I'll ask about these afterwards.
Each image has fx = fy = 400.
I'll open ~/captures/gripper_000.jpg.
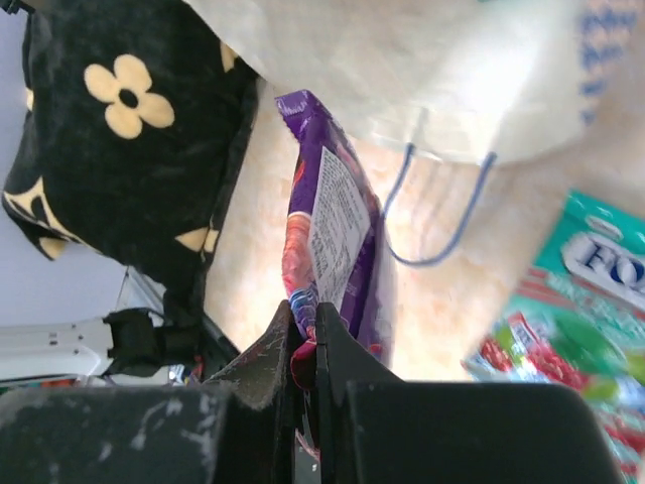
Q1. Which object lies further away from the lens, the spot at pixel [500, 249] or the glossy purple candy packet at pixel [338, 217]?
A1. Farther: the spot at pixel [500, 249]

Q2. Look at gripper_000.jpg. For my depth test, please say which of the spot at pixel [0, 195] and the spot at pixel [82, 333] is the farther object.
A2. I think the spot at pixel [0, 195].

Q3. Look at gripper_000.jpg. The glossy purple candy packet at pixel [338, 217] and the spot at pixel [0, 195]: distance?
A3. I'd say 27.6 inches.

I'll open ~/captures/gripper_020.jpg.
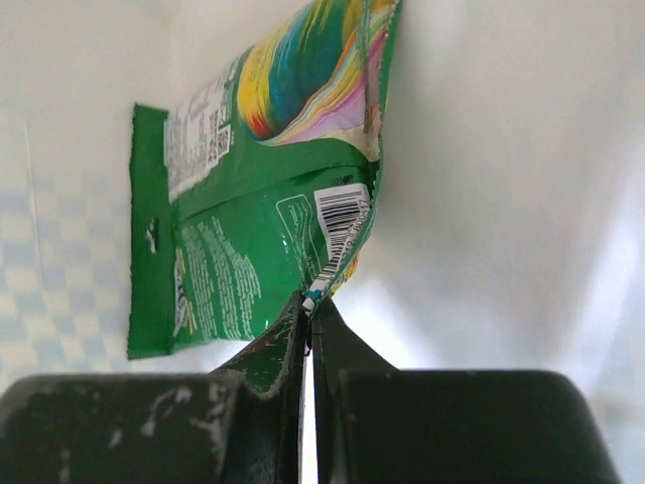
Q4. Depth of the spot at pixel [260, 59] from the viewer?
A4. Depth: 7.6 inches.

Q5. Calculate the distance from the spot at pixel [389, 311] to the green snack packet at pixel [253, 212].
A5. Best guess: 3.2 inches.

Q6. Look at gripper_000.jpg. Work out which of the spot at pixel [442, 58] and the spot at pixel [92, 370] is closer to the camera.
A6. Should be the spot at pixel [442, 58].

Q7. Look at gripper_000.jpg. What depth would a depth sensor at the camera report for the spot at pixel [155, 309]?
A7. Its depth is about 29.4 inches.

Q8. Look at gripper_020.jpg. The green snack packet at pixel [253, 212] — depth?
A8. Its depth is about 7.7 inches.

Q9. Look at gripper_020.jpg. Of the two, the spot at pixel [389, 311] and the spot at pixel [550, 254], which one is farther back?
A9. Looks like the spot at pixel [389, 311].

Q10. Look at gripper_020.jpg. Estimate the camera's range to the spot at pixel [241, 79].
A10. About 8.1 inches.

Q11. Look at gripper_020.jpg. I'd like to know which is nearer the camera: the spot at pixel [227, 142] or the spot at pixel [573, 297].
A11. The spot at pixel [573, 297] is nearer the lens.

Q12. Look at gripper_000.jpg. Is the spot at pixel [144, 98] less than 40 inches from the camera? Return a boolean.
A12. true

